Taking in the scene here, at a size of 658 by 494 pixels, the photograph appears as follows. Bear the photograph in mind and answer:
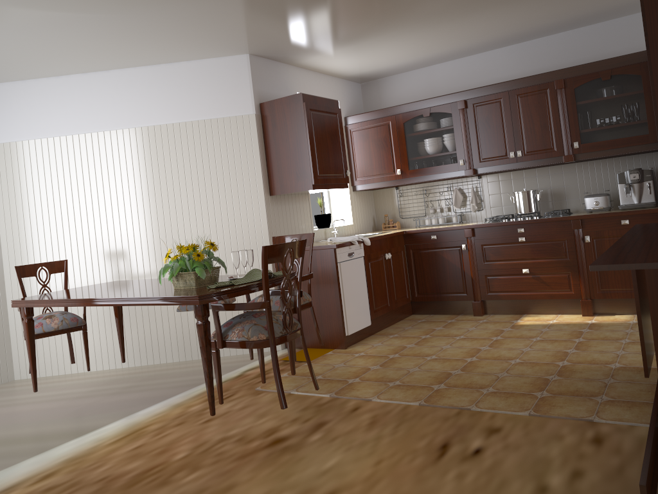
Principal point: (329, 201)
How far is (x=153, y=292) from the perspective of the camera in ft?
9.35

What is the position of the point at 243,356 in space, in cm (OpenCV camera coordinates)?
(-69, 125, 459)

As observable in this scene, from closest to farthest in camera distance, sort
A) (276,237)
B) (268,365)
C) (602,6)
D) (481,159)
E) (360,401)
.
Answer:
1. (360,401)
2. (276,237)
3. (268,365)
4. (602,6)
5. (481,159)

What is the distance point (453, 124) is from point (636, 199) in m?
1.64

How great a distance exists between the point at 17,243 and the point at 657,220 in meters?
5.08

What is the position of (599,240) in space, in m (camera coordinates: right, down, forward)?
(2.15, 0.31, 4.52)

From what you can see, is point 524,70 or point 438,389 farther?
point 524,70

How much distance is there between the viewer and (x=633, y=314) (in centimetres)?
443

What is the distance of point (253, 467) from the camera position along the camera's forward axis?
2.47 meters

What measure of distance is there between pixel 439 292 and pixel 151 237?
103 inches

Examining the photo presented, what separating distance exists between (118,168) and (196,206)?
0.72 metres

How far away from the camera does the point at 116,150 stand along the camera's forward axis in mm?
4689

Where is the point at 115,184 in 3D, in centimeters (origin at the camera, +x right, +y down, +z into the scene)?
(-176, -14, 469)

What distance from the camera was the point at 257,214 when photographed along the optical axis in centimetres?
467

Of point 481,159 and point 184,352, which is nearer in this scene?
point 184,352

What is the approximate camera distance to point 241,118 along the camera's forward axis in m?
4.68

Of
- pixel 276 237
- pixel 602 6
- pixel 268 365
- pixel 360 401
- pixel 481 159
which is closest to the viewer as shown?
pixel 360 401

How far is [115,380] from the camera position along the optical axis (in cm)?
427

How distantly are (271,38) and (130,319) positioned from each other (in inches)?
99.7

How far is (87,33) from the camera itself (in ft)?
12.6

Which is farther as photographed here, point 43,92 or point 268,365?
point 43,92

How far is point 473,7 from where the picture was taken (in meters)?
4.20

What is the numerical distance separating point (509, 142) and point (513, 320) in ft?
5.02
